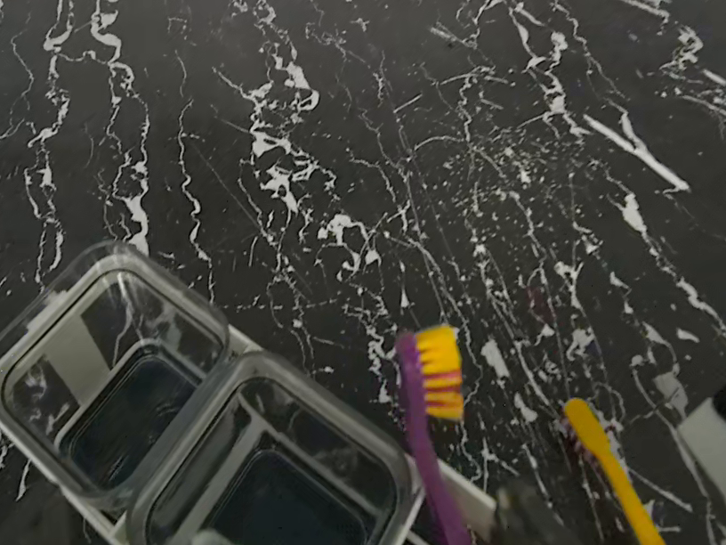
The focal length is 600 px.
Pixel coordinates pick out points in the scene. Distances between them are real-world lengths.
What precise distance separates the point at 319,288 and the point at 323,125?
0.410 ft

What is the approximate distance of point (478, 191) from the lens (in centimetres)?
41.0

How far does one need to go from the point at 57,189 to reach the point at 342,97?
214 mm

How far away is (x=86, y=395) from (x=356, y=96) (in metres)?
0.270

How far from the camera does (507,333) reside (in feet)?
1.191

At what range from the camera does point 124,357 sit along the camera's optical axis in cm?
31.3

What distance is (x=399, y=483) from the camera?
0.209 m

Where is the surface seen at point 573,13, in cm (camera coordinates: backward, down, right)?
(-51.2, -20.9, 17.5)

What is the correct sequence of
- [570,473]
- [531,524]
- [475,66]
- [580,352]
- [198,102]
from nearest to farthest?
[531,524] < [570,473] < [580,352] < [198,102] < [475,66]

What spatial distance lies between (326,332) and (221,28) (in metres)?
0.269

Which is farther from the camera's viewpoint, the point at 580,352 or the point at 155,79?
the point at 155,79

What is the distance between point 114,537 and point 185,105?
0.994 feet

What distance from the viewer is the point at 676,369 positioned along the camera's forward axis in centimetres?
36.4

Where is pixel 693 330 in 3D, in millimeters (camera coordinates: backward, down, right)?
(-377, 26, 183)

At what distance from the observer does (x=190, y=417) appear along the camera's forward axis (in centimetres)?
22.5

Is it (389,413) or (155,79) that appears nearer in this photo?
(389,413)

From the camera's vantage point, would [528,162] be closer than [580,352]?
No

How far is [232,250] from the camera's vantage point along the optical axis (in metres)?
0.369

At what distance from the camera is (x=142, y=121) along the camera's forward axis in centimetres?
41.3

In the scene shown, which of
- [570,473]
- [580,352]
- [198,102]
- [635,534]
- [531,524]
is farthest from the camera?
[198,102]

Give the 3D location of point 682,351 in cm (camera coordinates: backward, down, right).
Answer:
(-36.9, 3.6, 17.3)

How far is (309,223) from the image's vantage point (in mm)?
384

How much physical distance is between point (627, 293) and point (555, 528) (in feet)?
1.051
